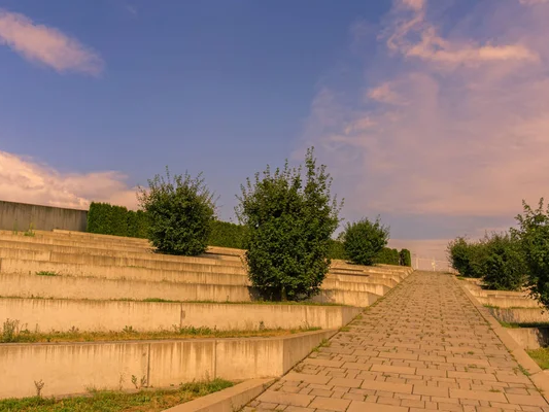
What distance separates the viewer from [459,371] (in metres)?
6.95

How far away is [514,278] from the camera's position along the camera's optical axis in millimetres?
23510

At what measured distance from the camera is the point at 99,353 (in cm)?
538

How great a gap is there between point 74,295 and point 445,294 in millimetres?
16520

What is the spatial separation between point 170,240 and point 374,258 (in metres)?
17.4

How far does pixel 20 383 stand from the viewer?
496 cm

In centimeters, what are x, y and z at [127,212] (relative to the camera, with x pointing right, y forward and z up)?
(-907, 2630, -42)

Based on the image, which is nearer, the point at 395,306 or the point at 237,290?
the point at 237,290

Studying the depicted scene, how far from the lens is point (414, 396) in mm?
5686

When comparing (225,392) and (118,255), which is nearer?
(225,392)

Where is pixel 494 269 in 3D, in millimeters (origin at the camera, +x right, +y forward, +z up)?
(12769, 24517, -3678)

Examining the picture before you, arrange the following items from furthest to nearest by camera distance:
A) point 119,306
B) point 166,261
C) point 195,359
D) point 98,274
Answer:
point 166,261 > point 98,274 > point 119,306 > point 195,359

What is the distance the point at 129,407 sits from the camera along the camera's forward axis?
188 inches

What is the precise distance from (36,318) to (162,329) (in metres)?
2.03

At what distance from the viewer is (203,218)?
16.9m

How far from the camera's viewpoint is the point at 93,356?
5345 millimetres

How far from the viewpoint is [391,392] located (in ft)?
19.0

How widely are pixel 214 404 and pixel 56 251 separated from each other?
8.26m

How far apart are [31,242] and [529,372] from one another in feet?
45.3

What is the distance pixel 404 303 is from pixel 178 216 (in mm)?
9120

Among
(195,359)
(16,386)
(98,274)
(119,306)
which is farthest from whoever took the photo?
(98,274)

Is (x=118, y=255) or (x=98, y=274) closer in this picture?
(x=98, y=274)

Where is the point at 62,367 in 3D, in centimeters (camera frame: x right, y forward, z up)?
(-256, 517, -195)
